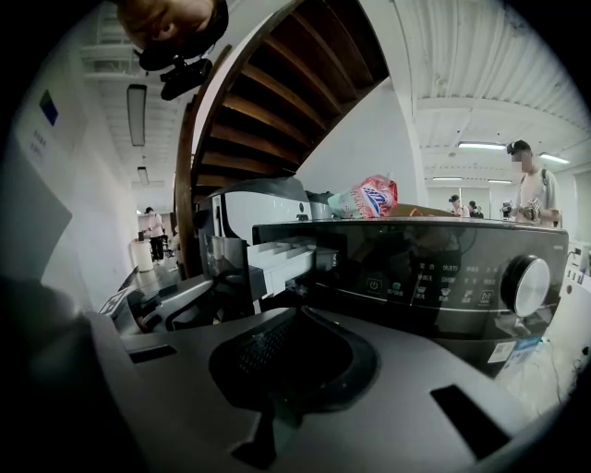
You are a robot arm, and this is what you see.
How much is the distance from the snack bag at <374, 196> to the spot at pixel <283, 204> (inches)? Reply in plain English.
Between the snack bag at <374, 196> and the spot at pixel <283, 204>, the distance is 15.1 in.

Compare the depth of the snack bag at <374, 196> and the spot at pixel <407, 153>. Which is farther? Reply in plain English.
Between the spot at pixel <407, 153> and the snack bag at <374, 196>, the one that lies farther from the camera is the spot at pixel <407, 153>.

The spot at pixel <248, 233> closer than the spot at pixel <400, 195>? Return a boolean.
true

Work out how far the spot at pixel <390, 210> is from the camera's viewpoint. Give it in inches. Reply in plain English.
From where the picture was taken, the spot at pixel <390, 210> is about 20.2 in away.

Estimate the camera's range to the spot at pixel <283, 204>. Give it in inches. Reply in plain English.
The camera is separated from the spot at pixel <283, 204> by 25.0 in.

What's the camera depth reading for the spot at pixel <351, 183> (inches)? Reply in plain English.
The spot at pixel <351, 183> has a depth from the camera of 61.7 in.

